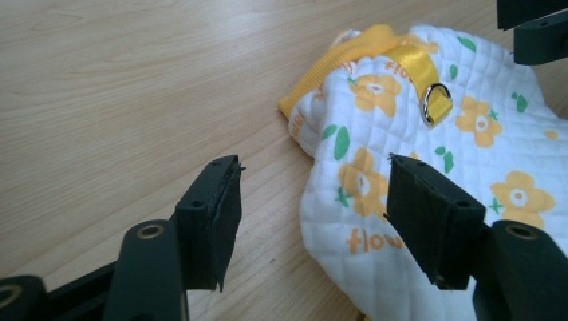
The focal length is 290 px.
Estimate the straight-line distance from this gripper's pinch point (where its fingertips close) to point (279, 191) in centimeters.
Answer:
5.3

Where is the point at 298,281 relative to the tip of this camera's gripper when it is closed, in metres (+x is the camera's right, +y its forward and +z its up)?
(-0.003, 0.028, -0.052)

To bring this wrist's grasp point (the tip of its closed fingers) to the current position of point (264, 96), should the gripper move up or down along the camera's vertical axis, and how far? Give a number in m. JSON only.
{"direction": "up", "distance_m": 0.051}

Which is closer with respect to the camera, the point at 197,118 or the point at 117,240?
the point at 117,240

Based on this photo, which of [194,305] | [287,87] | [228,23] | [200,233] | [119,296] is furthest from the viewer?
[228,23]

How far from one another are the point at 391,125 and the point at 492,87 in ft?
0.30

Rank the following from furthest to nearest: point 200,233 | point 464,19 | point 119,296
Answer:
point 464,19 → point 200,233 → point 119,296

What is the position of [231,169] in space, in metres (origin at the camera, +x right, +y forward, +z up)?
(-0.017, 0.092, -0.003)

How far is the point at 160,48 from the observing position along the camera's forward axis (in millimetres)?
205

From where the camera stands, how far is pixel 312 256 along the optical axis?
111 mm

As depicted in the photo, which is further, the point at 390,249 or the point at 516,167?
the point at 516,167

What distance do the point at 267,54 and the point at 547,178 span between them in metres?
0.19

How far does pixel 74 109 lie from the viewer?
0.17m

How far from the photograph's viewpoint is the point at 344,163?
116 millimetres

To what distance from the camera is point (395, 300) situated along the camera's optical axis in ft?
0.33

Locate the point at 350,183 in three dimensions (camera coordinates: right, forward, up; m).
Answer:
(0.026, 0.115, -0.009)

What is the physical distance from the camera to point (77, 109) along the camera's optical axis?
17.2 centimetres

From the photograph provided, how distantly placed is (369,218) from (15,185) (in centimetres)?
17.2

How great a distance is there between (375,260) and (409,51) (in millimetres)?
115

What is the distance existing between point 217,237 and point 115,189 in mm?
105

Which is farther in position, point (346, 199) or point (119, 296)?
point (346, 199)

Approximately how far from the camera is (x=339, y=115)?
123 mm

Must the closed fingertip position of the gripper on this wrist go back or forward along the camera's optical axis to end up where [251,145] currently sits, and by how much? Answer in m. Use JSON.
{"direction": "forward", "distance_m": 0.063}

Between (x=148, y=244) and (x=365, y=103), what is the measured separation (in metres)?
0.10

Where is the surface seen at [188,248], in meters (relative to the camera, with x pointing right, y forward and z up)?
(-0.023, 0.070, -0.021)

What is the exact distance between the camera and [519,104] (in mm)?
181

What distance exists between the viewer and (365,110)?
0.423 feet
